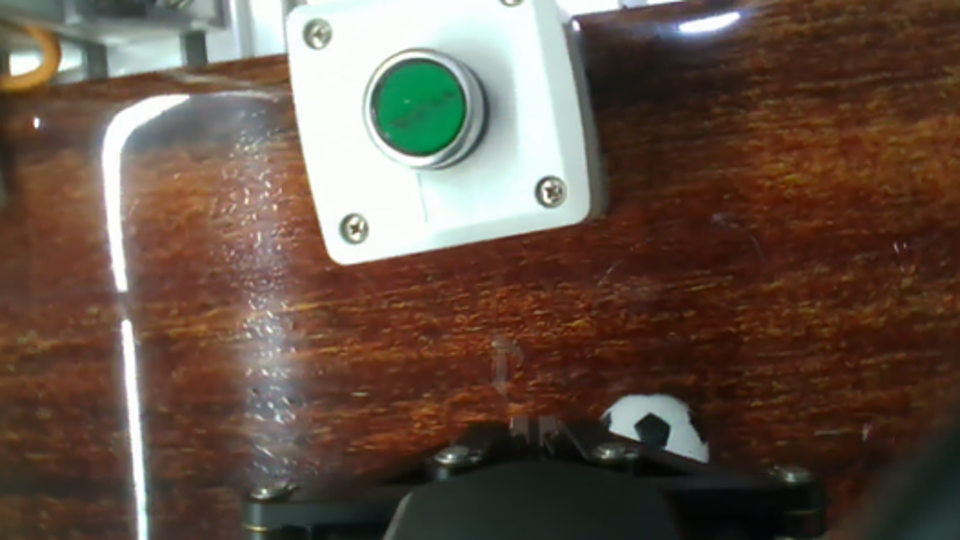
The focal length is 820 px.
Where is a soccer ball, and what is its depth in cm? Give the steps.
Position in the image: (646, 419)
Endpoints: (614, 405), (700, 434)
Apparent size = √((700 - 614)² + (434 - 405)²) = 91 px
True size ≈ 2.7 cm
Depth = focal length × true size / apparent size = 820 × 2.7 / 91 = 24.3 cm
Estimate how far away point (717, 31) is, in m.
0.273
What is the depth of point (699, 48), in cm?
27.4
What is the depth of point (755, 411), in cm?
27.2
